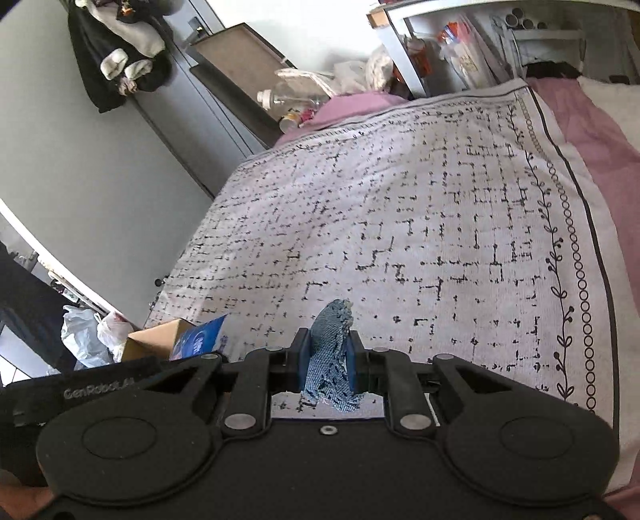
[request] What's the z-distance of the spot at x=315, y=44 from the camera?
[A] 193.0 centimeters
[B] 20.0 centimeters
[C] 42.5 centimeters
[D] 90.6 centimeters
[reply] [D] 90.6 centimeters
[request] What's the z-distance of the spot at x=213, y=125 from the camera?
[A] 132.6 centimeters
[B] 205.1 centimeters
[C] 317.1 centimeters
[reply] [A] 132.6 centimeters
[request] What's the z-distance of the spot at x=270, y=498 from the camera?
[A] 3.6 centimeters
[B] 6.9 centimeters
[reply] [A] 3.6 centimeters
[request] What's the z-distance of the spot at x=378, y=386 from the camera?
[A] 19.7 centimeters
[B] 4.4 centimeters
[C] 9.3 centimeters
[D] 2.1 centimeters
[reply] [C] 9.3 centimeters
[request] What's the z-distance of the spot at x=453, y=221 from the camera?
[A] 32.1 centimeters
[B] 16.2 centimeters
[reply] [A] 32.1 centimeters
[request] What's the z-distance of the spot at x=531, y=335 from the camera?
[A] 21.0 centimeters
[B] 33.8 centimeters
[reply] [A] 21.0 centimeters
